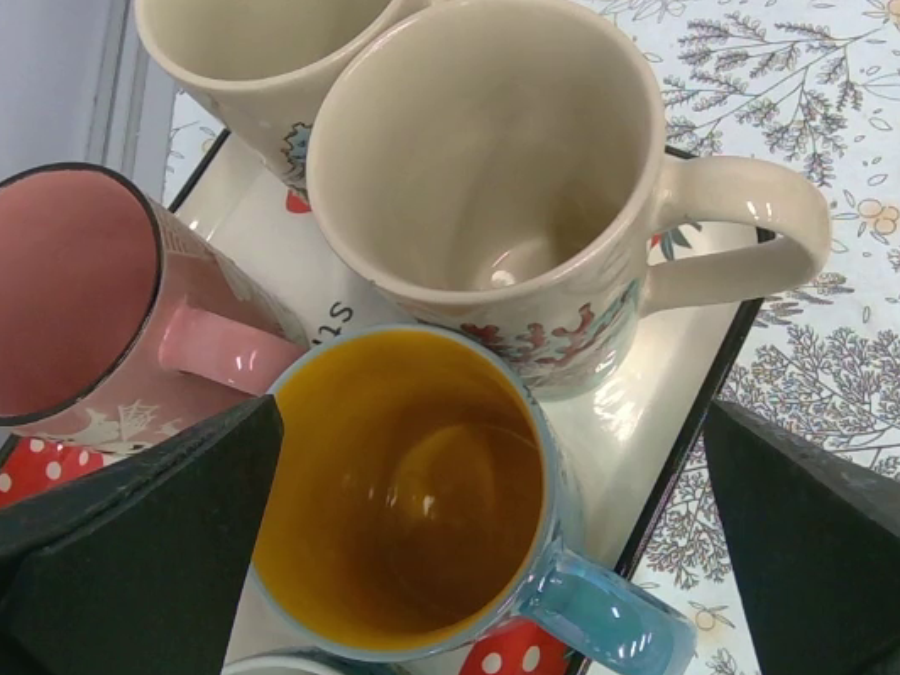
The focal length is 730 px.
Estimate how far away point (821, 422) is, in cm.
28.0
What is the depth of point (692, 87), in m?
0.340
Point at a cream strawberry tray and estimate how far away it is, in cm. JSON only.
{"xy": [628, 427], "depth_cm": 28.9}
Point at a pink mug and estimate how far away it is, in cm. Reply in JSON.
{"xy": [80, 305], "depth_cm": 25.9}
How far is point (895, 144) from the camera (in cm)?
31.3
